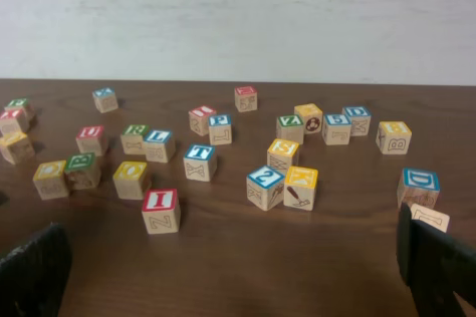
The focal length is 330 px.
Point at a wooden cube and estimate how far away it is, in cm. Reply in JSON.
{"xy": [160, 211], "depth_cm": 29.9}
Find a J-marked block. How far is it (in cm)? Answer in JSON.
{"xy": [419, 187], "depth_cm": 31.7}
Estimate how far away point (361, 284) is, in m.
0.259
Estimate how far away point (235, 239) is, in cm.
30.5
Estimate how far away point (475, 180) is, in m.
0.359
